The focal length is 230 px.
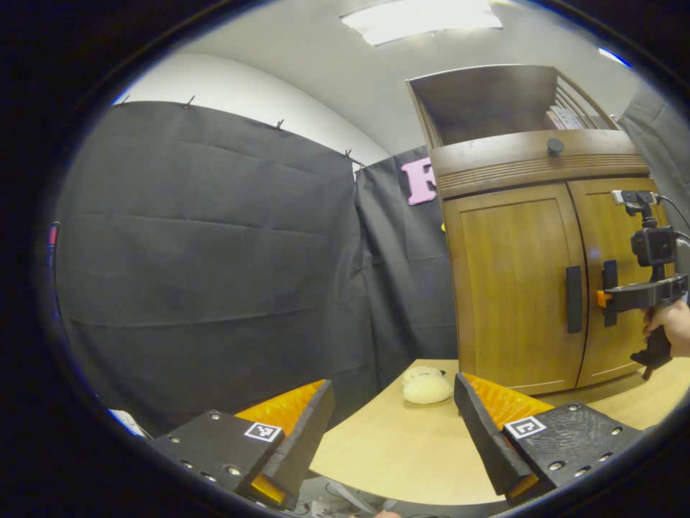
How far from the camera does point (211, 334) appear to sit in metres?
0.48

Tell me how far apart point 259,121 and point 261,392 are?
99.1cm

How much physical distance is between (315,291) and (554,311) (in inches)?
24.95

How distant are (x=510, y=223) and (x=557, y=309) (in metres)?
0.17

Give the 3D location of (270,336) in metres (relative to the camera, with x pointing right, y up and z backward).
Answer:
(-0.214, -0.239, -0.586)

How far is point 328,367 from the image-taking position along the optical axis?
0.68 metres

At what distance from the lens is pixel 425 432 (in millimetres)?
305

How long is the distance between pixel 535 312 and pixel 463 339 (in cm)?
11.9

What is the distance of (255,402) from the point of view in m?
0.49

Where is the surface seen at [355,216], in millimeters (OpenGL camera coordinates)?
(39, 193, -918)

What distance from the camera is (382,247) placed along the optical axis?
34.26 inches

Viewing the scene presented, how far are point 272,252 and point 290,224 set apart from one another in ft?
0.40

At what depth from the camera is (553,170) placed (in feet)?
0.66

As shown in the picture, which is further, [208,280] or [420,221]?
[420,221]

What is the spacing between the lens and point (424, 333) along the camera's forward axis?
767mm

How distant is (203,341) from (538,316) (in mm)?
681

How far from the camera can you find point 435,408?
1.262 feet

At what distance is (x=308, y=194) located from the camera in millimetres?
768

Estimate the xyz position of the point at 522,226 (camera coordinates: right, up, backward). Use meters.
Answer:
(0.238, 0.052, -0.243)

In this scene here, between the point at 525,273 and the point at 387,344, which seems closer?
the point at 525,273

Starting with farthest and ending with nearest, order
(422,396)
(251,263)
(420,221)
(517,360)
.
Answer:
(420,221) → (251,263) → (422,396) → (517,360)

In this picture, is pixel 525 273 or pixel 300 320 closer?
pixel 525 273

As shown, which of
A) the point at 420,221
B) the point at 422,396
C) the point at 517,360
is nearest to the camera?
the point at 517,360
